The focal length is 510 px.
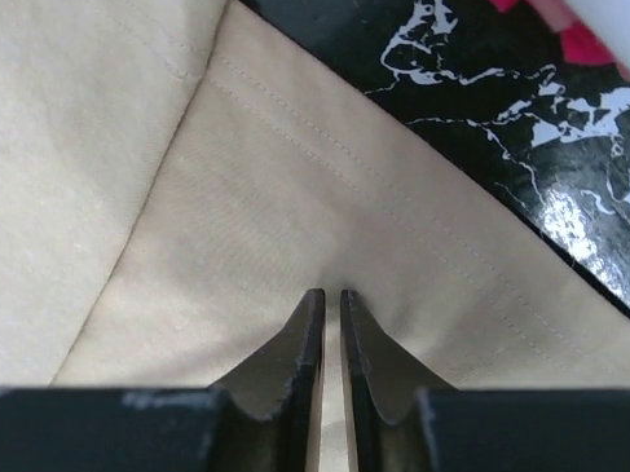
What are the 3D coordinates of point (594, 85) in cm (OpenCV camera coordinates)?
(6.6, -3.6, 11.6)

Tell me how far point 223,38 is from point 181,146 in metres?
0.033

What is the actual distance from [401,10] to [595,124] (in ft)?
0.181

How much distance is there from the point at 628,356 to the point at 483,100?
7.7 cm

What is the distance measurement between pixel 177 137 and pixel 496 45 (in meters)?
0.090

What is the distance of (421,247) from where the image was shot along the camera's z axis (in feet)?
0.449

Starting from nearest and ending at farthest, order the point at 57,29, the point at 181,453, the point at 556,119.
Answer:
the point at 181,453, the point at 556,119, the point at 57,29

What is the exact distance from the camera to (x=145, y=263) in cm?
16.1

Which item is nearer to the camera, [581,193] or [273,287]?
[581,193]

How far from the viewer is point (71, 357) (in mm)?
184

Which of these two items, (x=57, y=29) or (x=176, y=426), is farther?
(x=57, y=29)

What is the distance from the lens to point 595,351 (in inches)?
5.14

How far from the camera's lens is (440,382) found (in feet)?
0.275

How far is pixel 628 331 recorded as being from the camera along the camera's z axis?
0.127 metres

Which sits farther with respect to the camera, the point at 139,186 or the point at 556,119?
the point at 139,186

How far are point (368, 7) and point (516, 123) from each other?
48mm

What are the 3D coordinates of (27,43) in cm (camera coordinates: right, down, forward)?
(-8.6, -5.8, 15.5)

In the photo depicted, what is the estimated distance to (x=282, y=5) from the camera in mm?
135

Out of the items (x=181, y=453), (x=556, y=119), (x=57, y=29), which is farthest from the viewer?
(x=57, y=29)

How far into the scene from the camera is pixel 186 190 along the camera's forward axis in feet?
0.498

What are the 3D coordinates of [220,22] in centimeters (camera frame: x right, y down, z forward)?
(-2.6, -5.8, 14.0)

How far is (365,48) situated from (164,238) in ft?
0.267

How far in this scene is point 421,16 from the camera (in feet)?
0.409
